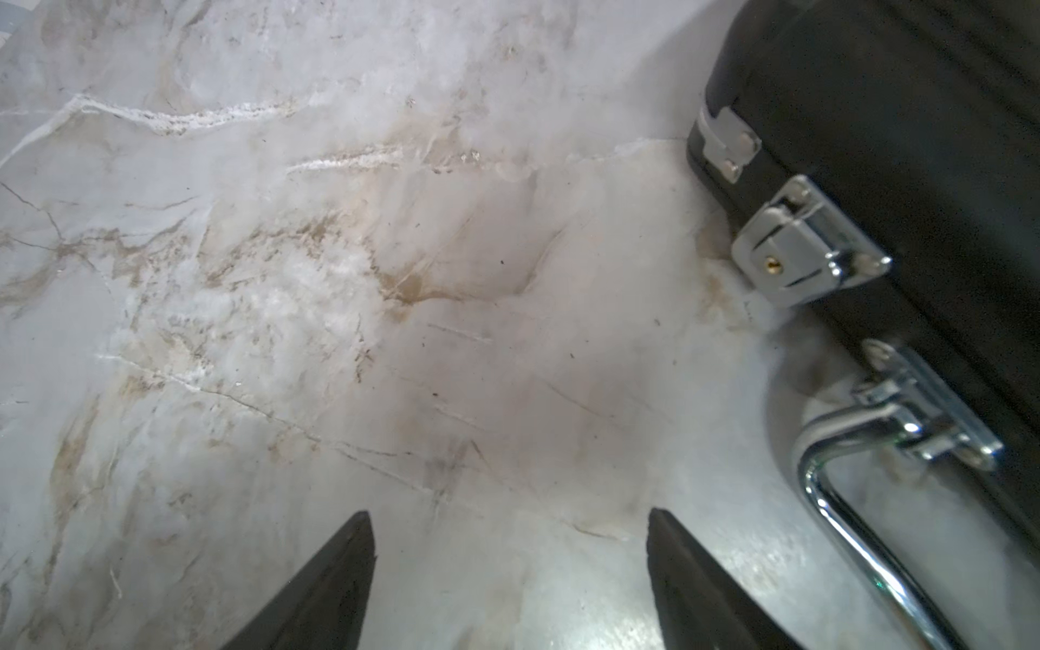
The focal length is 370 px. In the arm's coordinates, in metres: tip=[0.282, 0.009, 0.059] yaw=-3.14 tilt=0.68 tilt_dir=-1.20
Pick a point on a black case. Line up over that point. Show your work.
Black case: pixel (886, 98)
Going straight down, the gripper lands at: (548, 485)
Gap right in the picture ≈ 0.078 m
Gap up in the picture ≈ 0.087 m
Picture right, in the arm's axes = (cos(yaw), sin(yaw)) = (cos(-3.14), sin(-3.14)) = (-1.000, -0.002)
Picture up, in the arm's axes = (-sin(yaw), cos(yaw)) = (0.002, -1.000)
Move = gap right * picture right + gap up * picture up = 0.078 * (-1.000, -0.002) + 0.087 * (0.002, -1.000) = (-0.078, -0.087) m
Target = tip + move = (0.282, 0.009) + (-0.078, -0.087) = (0.204, -0.078) m
Length of the move = sqrt((-0.078)^2 + (-0.087)^2) = 0.117 m
Lined up already (within 0.02 m)? 0.117 >= 0.02, so no
